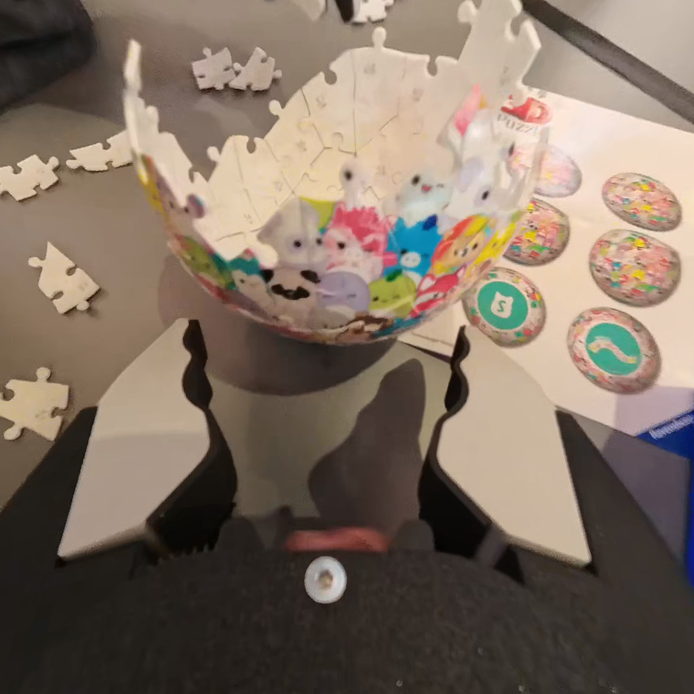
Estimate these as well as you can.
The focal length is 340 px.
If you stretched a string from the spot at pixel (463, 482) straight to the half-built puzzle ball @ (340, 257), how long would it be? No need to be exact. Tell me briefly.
My estimate is 54 millimeters.

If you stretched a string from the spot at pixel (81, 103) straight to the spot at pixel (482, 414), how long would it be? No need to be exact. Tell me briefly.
My estimate is 302 millimeters.

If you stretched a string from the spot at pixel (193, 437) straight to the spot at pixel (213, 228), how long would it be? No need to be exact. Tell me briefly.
My estimate is 50 millimeters.

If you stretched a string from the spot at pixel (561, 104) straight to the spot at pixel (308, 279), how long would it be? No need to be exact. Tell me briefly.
My estimate is 261 millimeters.

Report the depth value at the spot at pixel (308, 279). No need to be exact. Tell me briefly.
The spot at pixel (308, 279) sits about 81 millimeters away.

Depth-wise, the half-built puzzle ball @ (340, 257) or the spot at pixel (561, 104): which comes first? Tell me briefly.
It's the half-built puzzle ball @ (340, 257).

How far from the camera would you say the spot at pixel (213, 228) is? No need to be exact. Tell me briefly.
Roughly 82 millimeters from the viewpoint.

